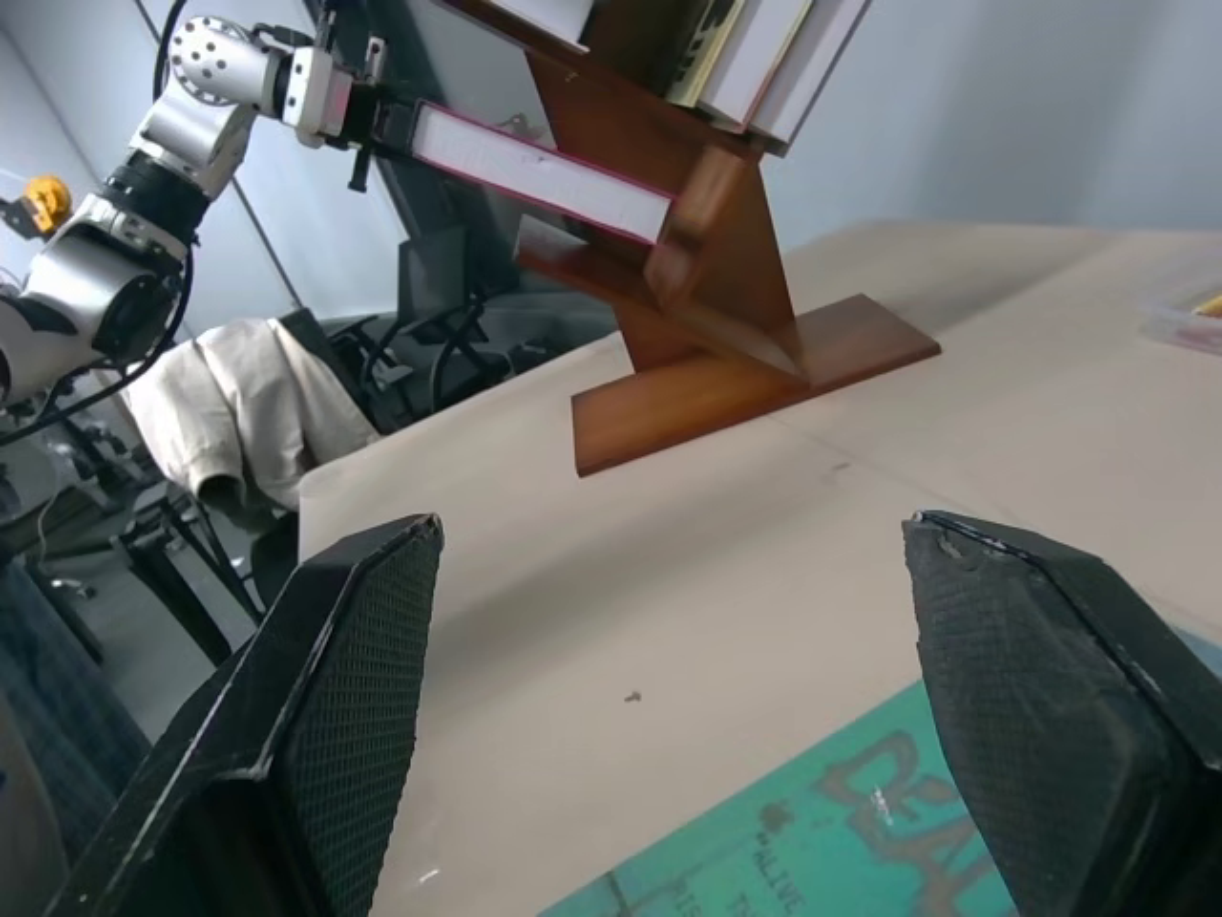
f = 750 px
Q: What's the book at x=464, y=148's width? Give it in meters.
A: Best guess: 0.030 m.
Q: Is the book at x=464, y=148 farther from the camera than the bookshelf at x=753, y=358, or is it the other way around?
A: The bookshelf, it's more distant.
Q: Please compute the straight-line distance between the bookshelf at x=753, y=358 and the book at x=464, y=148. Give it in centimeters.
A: They're about 25.5 cm apart.
